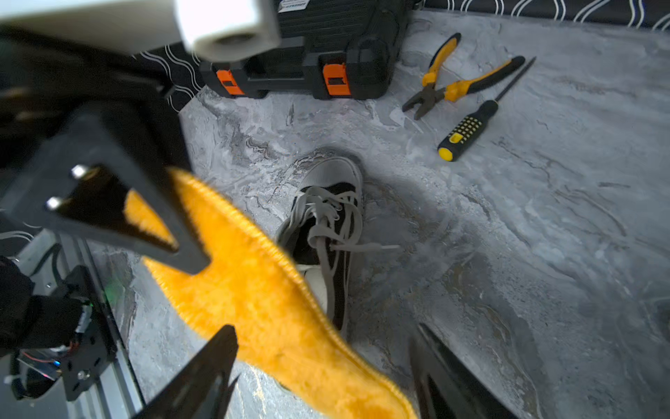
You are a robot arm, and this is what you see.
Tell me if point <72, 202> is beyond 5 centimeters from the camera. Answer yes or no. yes
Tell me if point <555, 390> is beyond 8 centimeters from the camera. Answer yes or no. yes
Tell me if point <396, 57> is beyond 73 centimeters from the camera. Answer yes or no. no
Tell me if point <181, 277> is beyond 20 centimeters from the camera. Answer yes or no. no
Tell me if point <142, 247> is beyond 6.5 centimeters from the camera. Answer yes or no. yes
